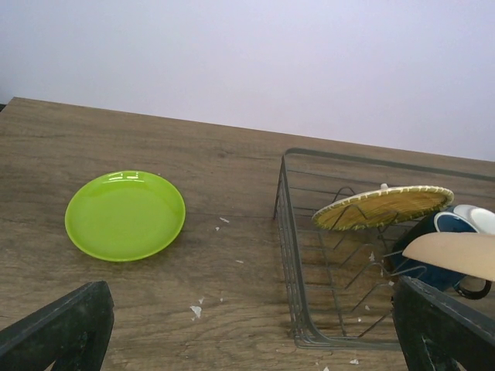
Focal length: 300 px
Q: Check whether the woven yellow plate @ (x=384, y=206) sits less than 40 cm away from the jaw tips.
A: Yes.
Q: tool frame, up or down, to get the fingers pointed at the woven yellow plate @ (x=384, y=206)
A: Go down.
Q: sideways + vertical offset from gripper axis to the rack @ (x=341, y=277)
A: The sideways and vertical offset from the gripper's axis to the rack @ (x=341, y=277) is 12.8 cm to the right and 22.4 cm down.
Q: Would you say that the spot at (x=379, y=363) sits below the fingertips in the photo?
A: Yes.
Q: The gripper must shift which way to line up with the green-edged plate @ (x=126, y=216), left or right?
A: Confirmed: left.
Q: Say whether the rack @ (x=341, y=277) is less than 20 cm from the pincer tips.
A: No.
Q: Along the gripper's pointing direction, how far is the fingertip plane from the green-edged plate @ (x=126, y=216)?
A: Estimated 28.9 cm.
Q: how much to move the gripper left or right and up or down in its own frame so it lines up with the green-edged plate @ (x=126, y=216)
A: The gripper should go 17.2 cm to the left and 13.8 cm down.
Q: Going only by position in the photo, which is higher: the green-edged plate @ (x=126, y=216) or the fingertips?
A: In the photo, the green-edged plate @ (x=126, y=216) appears higher than the fingertips.
